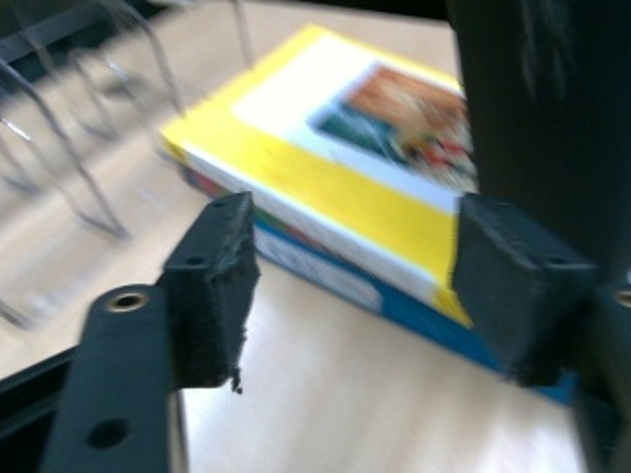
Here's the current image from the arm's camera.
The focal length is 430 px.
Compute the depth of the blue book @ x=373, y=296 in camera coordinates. Roughly 227 mm.
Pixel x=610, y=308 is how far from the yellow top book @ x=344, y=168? Roughly 171 mm.
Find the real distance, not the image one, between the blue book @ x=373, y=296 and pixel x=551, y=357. Roughly 144 mm.
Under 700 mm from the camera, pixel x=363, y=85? Yes.
